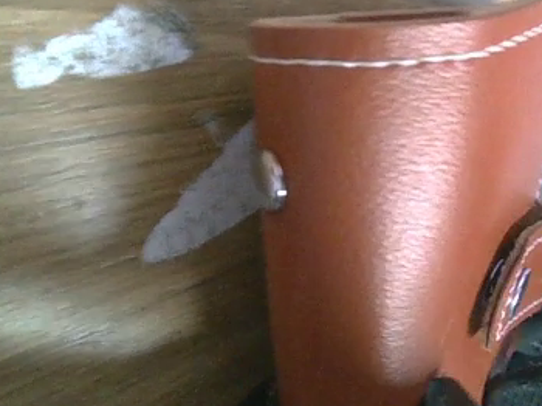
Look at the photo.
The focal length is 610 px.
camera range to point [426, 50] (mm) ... 62
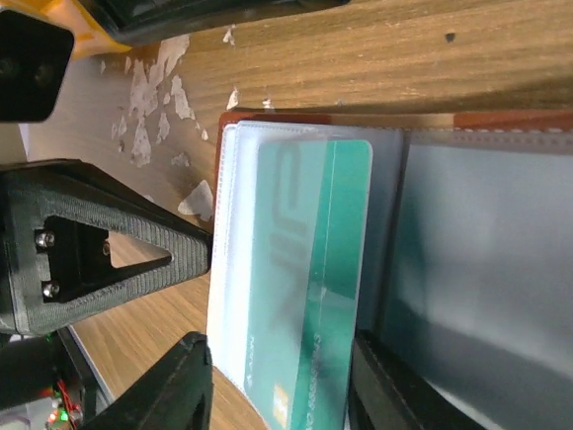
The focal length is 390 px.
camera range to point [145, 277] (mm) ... 154
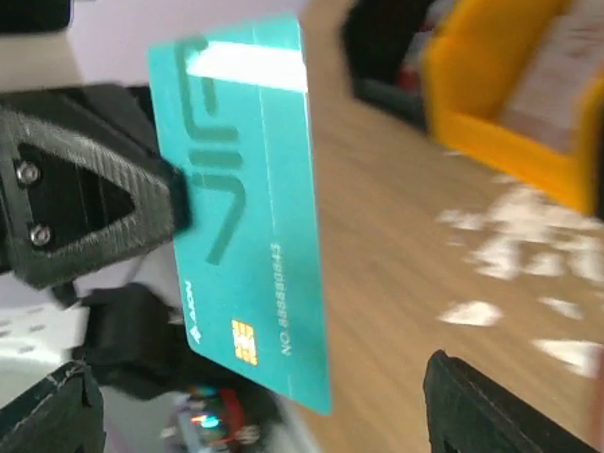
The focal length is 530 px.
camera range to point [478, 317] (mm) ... 340
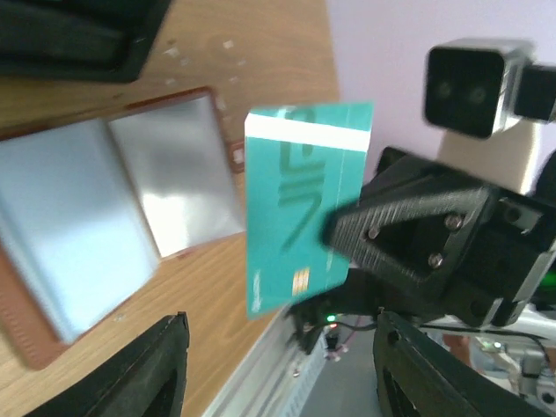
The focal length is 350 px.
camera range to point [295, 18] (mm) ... 463
